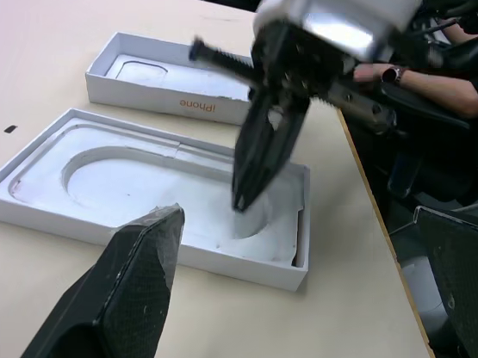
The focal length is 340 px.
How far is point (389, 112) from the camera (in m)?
0.198
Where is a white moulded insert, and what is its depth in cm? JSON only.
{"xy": [95, 172], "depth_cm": 23.1}
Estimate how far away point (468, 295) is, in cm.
7.7
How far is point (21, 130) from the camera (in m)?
0.247
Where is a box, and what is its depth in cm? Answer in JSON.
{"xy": [143, 73], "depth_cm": 34.5}
